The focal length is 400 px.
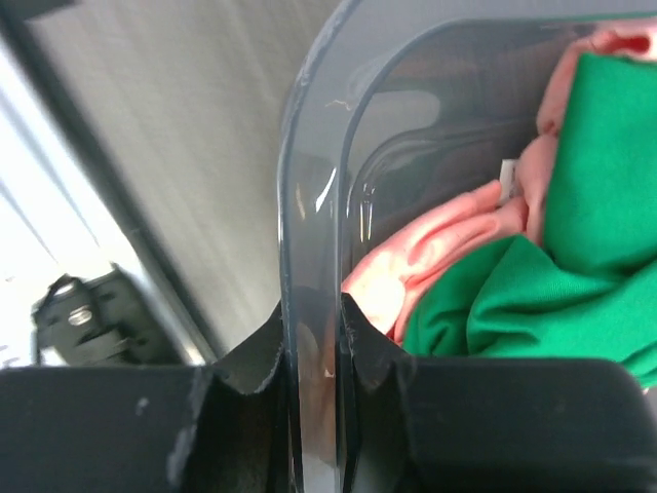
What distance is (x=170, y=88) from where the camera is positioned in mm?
232

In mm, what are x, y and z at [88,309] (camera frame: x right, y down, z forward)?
(-163, 41, 270)

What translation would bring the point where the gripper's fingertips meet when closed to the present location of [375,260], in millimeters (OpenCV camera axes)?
(25, -13, 41)

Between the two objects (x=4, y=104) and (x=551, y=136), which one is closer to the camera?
(x=551, y=136)

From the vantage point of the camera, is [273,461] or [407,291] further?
[407,291]

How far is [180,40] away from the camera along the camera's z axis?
224mm

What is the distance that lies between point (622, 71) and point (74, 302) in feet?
1.063

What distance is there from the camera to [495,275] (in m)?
0.179

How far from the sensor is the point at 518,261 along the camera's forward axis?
177 mm

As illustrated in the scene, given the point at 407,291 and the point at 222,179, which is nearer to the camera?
the point at 407,291

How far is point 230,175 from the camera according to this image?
25.7cm

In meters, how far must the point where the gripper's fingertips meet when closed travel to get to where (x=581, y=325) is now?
0.105

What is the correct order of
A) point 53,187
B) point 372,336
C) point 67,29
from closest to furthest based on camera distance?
point 372,336 → point 67,29 → point 53,187

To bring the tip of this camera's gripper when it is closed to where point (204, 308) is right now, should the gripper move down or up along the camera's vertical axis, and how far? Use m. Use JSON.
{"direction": "down", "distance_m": 0.024}

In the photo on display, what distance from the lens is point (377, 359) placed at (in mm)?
83

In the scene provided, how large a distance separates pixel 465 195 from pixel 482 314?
0.181 ft

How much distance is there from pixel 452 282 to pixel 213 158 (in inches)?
6.36

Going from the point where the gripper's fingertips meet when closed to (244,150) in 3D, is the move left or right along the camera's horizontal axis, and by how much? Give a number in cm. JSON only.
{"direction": "left", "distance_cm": 5.0}

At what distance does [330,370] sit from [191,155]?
7.31 inches

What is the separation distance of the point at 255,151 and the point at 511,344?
0.182 m

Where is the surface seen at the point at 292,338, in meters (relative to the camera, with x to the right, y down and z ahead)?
(-0.009, 0.022, 0.099)

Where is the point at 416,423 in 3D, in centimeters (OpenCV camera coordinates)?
(0.8, 1.6, 3.6)

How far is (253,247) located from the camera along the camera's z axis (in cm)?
27.7

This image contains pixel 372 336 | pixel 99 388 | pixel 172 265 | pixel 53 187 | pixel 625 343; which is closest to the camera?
pixel 99 388

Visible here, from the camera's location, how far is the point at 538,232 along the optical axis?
0.605 ft

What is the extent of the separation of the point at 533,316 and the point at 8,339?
0.315 m

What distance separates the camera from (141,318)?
0.281 m
